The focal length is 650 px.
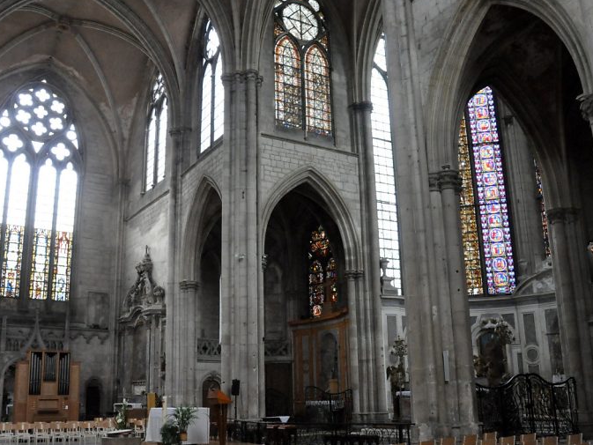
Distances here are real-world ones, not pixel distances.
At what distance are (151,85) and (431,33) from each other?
2033cm

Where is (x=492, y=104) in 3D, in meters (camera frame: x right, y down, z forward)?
(8.11, -4.89, 27.22)

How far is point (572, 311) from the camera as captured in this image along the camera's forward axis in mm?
15876

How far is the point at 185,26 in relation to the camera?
88.6 ft

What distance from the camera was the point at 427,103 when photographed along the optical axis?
14.2 m

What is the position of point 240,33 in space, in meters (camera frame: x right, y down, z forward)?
(-1.95, -6.61, 22.94)

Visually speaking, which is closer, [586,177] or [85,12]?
[586,177]

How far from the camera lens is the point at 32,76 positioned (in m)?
32.1

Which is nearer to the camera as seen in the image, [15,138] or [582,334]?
[582,334]

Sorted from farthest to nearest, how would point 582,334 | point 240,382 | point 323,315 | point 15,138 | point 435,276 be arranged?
point 15,138 → point 323,315 → point 240,382 → point 582,334 → point 435,276

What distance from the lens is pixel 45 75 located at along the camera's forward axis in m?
32.4

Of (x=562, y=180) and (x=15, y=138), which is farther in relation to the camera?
(x=15, y=138)

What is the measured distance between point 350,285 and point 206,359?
249 inches

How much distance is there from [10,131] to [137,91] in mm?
6384

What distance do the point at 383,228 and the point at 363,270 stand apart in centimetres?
310

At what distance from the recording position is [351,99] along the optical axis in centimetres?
2522

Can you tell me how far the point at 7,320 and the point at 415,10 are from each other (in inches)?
894

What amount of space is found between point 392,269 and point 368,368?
4.54 metres

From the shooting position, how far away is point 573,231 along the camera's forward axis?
16.7 m

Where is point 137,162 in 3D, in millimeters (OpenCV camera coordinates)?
(-7934, -2979, 32471)

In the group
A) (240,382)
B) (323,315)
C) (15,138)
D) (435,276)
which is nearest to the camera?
(435,276)

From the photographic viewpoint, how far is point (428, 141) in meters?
14.1

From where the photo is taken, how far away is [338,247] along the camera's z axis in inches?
990
